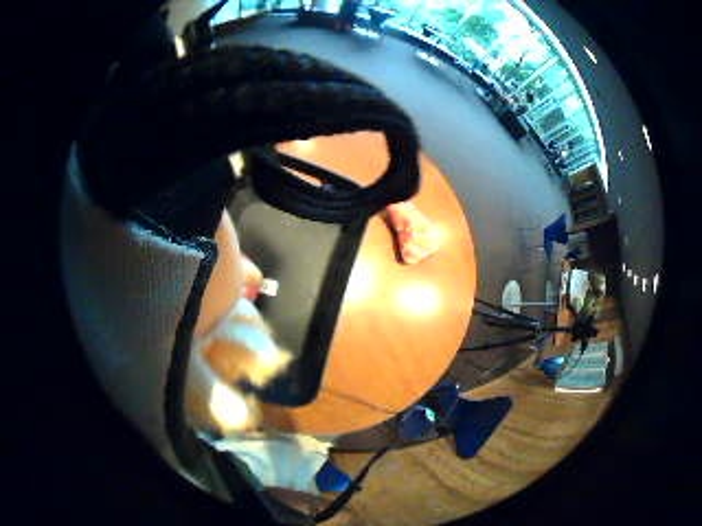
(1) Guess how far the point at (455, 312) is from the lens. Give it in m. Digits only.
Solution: 0.413
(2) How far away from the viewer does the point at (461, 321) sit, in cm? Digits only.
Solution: 41.7
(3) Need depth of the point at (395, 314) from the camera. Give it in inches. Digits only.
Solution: 14.6
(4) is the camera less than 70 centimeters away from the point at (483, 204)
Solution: No
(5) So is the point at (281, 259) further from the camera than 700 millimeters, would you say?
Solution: No
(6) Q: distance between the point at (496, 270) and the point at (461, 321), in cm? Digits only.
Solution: 168.6
